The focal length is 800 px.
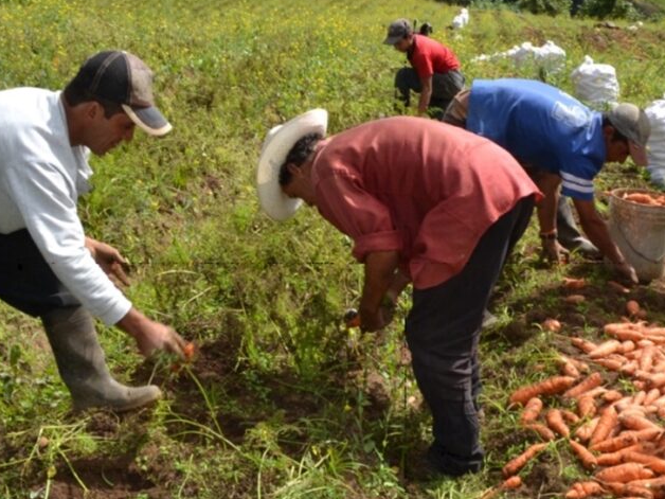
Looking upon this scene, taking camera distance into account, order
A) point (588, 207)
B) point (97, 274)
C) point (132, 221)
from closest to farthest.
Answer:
point (97, 274)
point (588, 207)
point (132, 221)

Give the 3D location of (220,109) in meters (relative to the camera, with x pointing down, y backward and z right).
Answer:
(-1.19, -7.00, -0.94)

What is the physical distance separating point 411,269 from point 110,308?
995mm

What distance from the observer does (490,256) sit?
9.45ft

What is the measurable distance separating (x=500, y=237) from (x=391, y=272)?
0.42 m

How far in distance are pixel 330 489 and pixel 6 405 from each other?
156cm

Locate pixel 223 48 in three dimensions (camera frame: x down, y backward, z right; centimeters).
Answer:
(-224, -913, -119)

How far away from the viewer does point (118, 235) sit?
4865mm

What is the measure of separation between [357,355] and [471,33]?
14.0m

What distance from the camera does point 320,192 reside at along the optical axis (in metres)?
2.82

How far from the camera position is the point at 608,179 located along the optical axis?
21.6ft

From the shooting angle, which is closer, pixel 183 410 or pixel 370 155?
pixel 370 155

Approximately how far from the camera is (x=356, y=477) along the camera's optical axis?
9.75 ft

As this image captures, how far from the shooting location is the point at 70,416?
3.28 metres

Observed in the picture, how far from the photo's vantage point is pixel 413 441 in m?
3.29

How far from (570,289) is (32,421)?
113 inches

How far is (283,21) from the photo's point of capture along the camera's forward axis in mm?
14239

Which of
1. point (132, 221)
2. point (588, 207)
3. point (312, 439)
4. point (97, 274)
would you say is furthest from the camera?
point (132, 221)

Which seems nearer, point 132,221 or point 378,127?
point 378,127

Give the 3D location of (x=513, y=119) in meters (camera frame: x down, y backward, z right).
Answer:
(-0.69, -4.21, 0.96)

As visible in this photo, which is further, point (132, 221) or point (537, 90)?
point (132, 221)

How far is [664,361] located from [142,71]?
8.77 feet

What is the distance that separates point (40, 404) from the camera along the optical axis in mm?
3435
